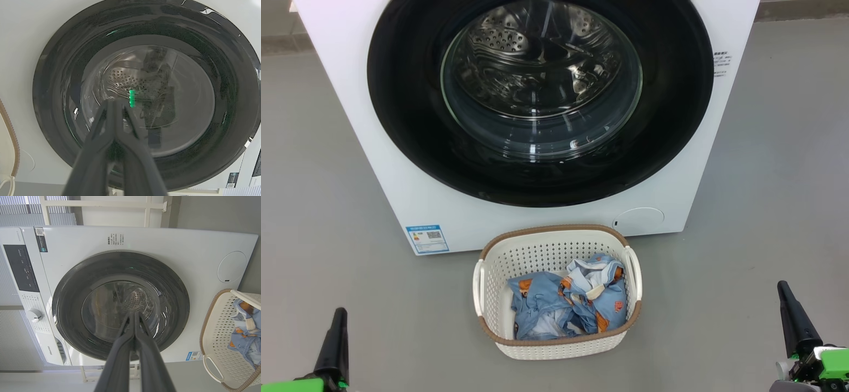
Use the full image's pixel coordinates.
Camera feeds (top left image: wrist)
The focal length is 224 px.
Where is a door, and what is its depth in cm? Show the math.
Pixel: (58, 97)
Edges: (38, 60), (260, 114)
Size in the image = sqrt((260 - 38)^2 + (114 - 60)^2) = 228 px
Physical size: about 43.6 cm
Distance from the camera = focal length * physical size / size in the image = 224 * 43.6 / 228 = 42.8 cm
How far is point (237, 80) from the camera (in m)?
0.408
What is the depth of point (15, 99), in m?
0.511
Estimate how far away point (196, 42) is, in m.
0.396
